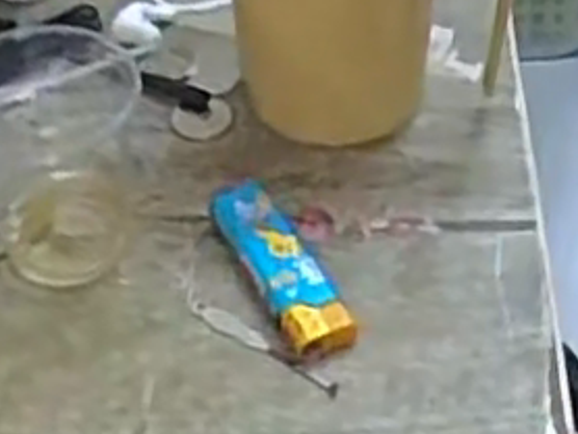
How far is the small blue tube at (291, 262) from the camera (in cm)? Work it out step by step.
Opposite edges: (231, 186), (334, 354)
Physical size ≈ 7.1 cm
Size in pixels = √((334 − 231)² + (354 − 186)²) = 197 px
Focal length ≈ 1250 px
Distance = focal length × physical size ÷ size in pixels = 1250 × 7.1 ÷ 197 = 45.1 cm
